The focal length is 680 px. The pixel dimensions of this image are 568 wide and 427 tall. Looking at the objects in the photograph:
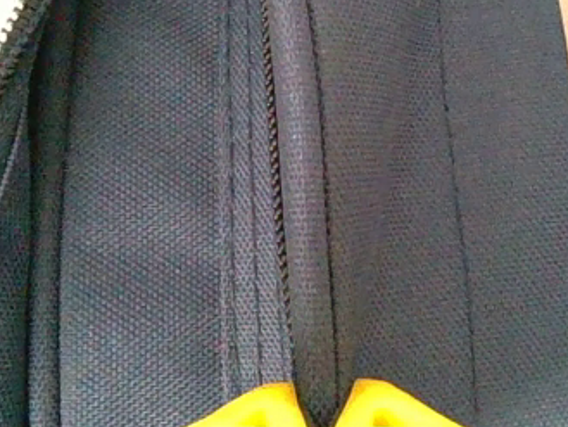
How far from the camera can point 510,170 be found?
0.416 ft

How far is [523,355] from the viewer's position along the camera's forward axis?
12.4 cm

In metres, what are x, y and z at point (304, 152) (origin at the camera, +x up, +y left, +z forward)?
(0.009, -0.003, 0.095)

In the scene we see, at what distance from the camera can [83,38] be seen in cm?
12.8

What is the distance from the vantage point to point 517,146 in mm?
127

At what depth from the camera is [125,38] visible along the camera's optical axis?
12.8 centimetres

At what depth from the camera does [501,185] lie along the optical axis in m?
0.127

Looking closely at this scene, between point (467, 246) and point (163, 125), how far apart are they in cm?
6.1

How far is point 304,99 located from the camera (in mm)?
95

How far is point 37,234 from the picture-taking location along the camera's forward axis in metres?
0.122

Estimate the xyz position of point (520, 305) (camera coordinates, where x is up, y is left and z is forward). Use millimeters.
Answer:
(-17, -44, 125)

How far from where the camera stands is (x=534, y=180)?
0.126 m

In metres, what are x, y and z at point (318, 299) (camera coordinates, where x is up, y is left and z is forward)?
(-0.011, -0.005, 0.093)
